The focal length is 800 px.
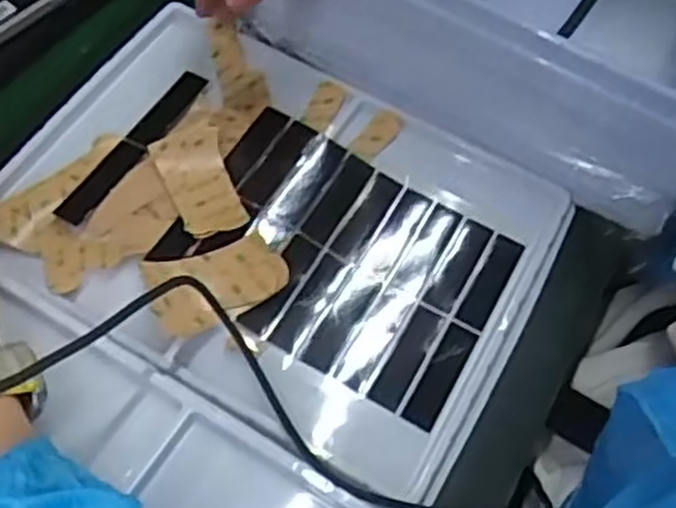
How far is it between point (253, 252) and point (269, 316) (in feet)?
0.127

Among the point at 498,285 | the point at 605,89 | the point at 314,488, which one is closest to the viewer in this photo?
the point at 314,488

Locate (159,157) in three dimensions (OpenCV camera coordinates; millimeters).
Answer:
(-113, -61, 504)

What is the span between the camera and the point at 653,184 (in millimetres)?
482

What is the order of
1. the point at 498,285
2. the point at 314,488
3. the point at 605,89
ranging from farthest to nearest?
the point at 498,285, the point at 605,89, the point at 314,488

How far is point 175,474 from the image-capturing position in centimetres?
39.6

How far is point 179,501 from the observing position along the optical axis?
0.392 meters

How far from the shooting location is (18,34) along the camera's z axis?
564mm

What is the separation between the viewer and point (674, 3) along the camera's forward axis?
1.573 feet

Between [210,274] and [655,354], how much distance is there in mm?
301

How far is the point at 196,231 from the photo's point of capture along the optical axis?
0.488m

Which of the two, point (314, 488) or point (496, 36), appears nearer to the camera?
point (314, 488)

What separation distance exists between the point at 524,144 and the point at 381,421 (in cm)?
20.7

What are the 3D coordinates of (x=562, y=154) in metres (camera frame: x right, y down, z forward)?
(0.143, -0.063, 0.509)

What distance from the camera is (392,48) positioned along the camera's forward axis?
0.521 meters

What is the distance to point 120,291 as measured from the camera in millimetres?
470

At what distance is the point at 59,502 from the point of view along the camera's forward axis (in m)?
0.313

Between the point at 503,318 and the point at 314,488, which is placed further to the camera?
the point at 503,318

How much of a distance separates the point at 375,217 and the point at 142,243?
0.482ft

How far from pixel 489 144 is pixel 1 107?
34.2cm

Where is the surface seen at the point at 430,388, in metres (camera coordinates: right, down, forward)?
(0.053, 0.078, 0.460)

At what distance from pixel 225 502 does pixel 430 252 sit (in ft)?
0.667

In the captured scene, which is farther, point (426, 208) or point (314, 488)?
point (426, 208)
